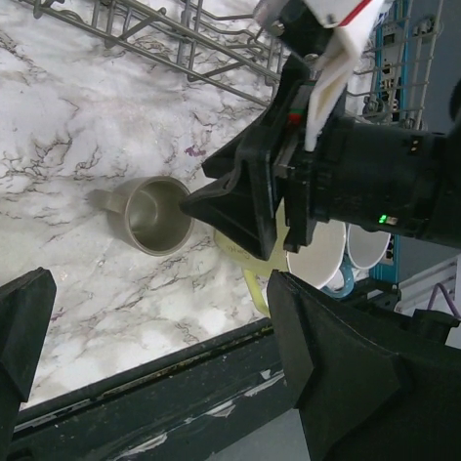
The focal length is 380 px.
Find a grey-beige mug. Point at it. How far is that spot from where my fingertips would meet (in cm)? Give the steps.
Where the fingertips would meet: at (159, 279), depth ≈ 14.9 cm
Grey-beige mug: at (146, 219), depth ≈ 36.0 cm
Forward = object depth - fingertip depth = 36.0 - 14.9 = 21.1 cm
Right of the fingertips ≈ -2.2 cm
Down from the fingertips ≈ -3.0 cm
Total distance = √(forward² + right² + down²) = √(21.1² + (-2.2)² + (-3.0)²) = 21.4 cm
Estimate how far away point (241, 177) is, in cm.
21.8
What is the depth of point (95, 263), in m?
0.347
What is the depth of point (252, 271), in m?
0.376
